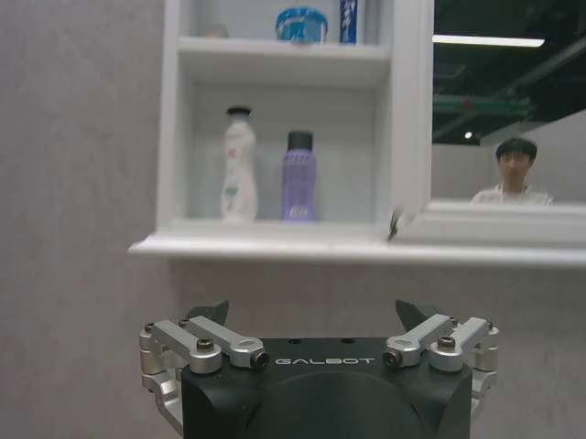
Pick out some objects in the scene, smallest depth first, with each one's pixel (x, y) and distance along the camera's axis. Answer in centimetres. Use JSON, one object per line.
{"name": "blue round container", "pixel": [298, 25], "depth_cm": 44.1}
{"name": "white bottle", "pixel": [239, 195], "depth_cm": 45.4}
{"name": "purple bottle", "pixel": [299, 164], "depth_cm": 46.4}
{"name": "blue and white box", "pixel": [345, 36], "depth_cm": 50.6}
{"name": "white framed mirror", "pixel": [504, 157], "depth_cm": 51.9}
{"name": "white wall cabinet", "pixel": [367, 107], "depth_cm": 53.7}

